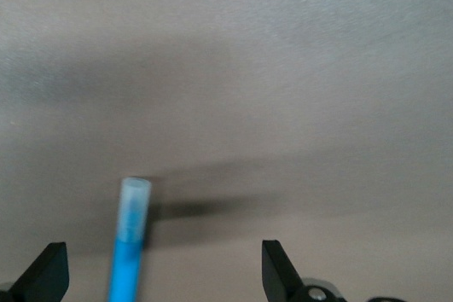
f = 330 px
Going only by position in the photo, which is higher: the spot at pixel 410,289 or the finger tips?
the finger tips
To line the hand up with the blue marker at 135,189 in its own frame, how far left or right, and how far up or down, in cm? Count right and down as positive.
(-1.9, -2.1)
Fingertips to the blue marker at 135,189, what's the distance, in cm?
3.9
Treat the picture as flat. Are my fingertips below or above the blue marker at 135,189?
below
